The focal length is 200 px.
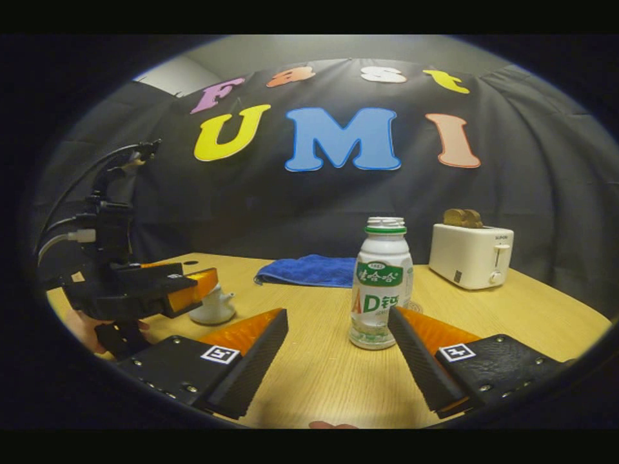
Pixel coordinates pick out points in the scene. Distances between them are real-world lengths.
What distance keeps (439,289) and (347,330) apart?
25.2 centimetres

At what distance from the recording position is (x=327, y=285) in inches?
15.72

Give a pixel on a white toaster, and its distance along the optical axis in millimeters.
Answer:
[471, 255], 289 millimeters

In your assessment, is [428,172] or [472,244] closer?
[472,244]

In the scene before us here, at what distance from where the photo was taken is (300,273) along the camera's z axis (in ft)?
1.42

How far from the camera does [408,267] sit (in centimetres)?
17.1

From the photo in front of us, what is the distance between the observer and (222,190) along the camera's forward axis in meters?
0.65

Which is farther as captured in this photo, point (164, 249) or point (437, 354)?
point (164, 249)

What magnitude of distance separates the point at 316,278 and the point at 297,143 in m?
0.46

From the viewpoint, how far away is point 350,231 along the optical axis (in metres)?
0.57

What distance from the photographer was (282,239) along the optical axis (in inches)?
24.47

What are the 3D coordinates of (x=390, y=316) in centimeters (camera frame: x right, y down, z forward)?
(6.5, 7.6, 13.3)

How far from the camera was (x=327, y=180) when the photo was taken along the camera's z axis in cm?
56.1

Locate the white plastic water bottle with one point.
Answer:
(380, 283)

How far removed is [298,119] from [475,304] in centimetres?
75.9

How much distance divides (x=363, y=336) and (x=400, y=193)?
0.47 metres

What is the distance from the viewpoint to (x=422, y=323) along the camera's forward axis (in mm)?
99

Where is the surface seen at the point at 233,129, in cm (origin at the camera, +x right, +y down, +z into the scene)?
(-30.5, -46.3, 61.0)

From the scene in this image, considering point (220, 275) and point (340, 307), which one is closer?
point (340, 307)
